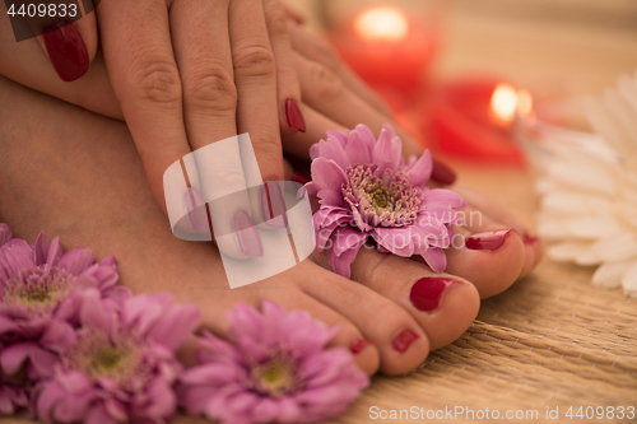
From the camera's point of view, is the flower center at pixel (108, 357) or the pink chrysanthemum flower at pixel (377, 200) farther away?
pink chrysanthemum flower
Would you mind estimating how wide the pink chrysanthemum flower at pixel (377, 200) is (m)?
0.055
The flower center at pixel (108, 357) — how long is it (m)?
0.022
